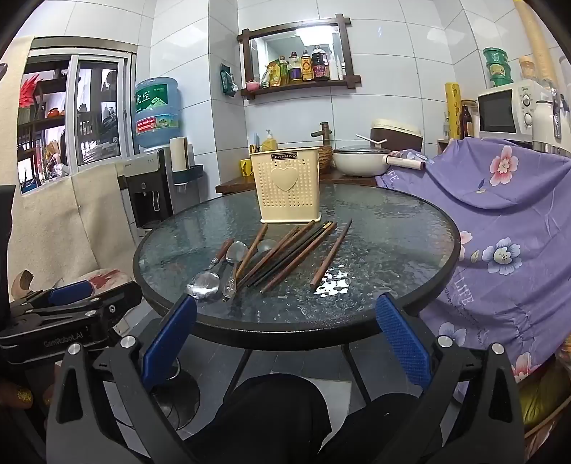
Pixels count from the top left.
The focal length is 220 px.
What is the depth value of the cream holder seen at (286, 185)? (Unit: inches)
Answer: The cream holder seen at (286, 185) sits about 17.8 inches away.
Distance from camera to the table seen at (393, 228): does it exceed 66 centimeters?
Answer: No.
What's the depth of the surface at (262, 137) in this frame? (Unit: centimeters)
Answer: Somewhere near 141.2 centimeters.
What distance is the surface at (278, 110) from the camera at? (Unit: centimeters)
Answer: I'd estimate 131.3 centimeters.
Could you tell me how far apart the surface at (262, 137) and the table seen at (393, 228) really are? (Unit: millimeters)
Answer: It's about 1246 millimeters.
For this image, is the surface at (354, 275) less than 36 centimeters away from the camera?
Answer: Yes.
